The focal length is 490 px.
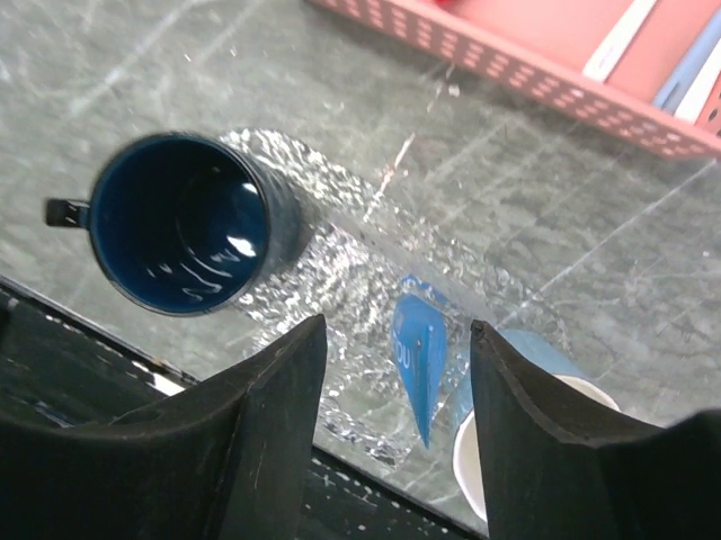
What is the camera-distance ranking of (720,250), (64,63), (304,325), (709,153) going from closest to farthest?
(304,325)
(709,153)
(720,250)
(64,63)

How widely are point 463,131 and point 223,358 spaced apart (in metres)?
0.222

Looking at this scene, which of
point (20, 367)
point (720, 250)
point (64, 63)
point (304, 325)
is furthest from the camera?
point (20, 367)

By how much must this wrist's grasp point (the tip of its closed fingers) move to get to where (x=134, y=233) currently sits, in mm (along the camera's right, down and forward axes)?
(-131, -38, 128)

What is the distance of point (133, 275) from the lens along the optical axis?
0.856 feet

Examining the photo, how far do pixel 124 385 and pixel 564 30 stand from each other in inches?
14.75

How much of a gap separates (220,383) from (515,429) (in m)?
0.055

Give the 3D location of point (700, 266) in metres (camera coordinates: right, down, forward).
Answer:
(0.231, -0.003, 0.307)

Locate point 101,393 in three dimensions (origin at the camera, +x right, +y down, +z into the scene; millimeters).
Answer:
(-176, 85, 356)

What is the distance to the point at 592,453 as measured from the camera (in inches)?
1.68

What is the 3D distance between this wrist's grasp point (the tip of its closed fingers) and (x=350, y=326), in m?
0.187

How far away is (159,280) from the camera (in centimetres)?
27.3

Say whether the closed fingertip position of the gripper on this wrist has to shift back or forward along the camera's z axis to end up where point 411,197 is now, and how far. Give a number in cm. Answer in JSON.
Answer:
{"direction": "forward", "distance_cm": 17.1}

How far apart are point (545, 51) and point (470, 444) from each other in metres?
0.241

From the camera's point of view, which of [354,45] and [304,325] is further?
[354,45]

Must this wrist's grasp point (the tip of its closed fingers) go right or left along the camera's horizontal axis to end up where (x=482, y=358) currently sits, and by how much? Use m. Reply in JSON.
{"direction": "right", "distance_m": 0.018}

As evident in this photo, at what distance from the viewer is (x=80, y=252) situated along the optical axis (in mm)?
346

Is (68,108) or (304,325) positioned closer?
(304,325)

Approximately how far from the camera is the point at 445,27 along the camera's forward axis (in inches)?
9.22

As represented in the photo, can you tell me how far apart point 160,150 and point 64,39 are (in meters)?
0.146

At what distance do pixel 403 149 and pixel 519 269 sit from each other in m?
0.111

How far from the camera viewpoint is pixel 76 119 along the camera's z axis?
1.098 feet

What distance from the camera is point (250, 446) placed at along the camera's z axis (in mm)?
84

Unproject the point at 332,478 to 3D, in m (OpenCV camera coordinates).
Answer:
(-0.019, 0.148, 0.350)

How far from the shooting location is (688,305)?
0.311m

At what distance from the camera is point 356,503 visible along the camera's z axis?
350 millimetres

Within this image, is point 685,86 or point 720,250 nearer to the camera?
point 685,86
